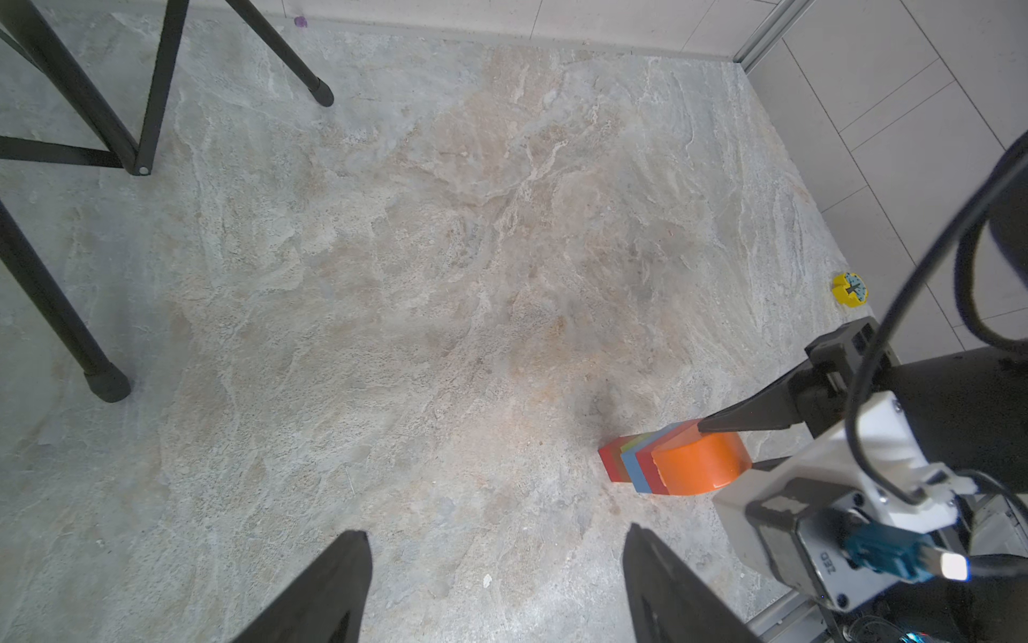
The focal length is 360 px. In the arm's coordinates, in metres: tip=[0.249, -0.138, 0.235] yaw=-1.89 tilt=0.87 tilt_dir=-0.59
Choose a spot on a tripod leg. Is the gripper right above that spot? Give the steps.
Tripod leg: pixel (108, 382)
Where the gripper would land: (418, 503)
Offset right in the picture ≈ -0.212 m
Offset up in the picture ≈ 0.074 m
Picture right, in the arm's axes = (cos(yaw), sin(yaw)) = (cos(-1.89), sin(-1.89)) = (-0.314, -0.949)
Picture up, in the arm's axes = (-sin(yaw), cos(yaw)) = (0.949, -0.314)
Move = offset right · picture right + offset up · picture up = -0.212 · (-0.314, -0.949) + 0.074 · (0.949, -0.314) = (0.137, 0.178) m
Target = tip + move = (0.249, -0.138) + (0.137, 0.178) = (0.386, 0.040) m
Length of the move = √(0.137² + 0.178²) = 0.225 m
Lined up (within 0.02 m)? 0.225 ≥ 0.02, so no
